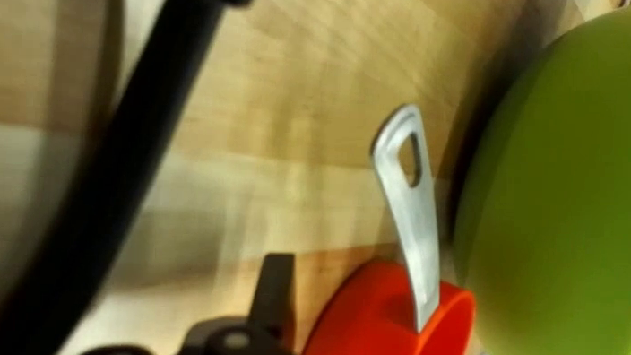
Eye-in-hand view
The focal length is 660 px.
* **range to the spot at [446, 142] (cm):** 25.1
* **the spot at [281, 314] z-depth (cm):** 12.7
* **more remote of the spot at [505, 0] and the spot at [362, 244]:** spot at [505, 0]
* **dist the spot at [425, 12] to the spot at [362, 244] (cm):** 7.6
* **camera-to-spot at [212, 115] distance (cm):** 13.4
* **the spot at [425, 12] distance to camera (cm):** 19.8
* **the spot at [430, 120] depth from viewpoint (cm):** 23.1
